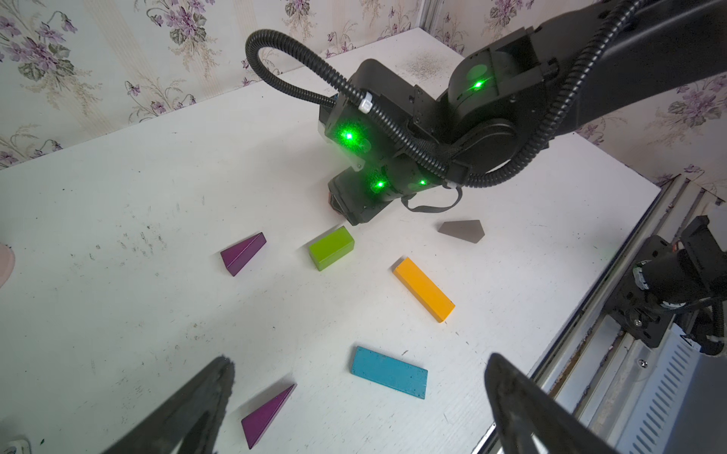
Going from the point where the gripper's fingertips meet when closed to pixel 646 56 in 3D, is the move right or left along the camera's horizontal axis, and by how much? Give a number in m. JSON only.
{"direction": "right", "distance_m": 0.159}

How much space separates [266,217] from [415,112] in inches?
11.39

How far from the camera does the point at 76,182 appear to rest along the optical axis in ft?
1.324

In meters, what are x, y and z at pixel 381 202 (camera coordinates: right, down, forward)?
(0.027, -0.024, 0.319)

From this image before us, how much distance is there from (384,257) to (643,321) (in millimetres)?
381

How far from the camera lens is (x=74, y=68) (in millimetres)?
402

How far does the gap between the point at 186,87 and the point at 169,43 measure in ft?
0.242

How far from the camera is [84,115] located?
443 mm

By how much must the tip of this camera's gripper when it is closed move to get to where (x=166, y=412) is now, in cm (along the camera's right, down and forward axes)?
(-5.2, -0.3, -2.7)

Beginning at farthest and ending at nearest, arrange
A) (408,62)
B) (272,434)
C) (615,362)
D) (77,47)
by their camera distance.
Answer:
(408,62)
(77,47)
(615,362)
(272,434)

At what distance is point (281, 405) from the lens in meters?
0.273

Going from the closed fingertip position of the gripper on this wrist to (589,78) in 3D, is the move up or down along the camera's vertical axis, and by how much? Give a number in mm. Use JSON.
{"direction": "up", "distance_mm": 130}

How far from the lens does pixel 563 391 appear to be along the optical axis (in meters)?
0.325

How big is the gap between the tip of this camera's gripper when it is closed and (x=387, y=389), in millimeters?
257

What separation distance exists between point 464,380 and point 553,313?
0.173m

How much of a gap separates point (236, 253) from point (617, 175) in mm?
739

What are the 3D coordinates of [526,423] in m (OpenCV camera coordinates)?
(0.048, 0.054, 0.073)

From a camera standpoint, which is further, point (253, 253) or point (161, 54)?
point (161, 54)

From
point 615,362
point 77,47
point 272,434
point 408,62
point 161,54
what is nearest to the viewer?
point 272,434

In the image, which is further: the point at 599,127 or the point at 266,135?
the point at 599,127

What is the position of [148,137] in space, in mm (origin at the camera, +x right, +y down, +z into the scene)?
(-383, -147, 462)

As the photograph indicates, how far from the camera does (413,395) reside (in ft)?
0.975

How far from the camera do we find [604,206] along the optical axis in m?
0.485

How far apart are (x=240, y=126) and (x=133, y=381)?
0.403 meters

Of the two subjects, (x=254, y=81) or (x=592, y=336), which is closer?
(x=592, y=336)

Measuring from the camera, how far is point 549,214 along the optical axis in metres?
0.462

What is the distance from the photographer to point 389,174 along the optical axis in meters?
0.249
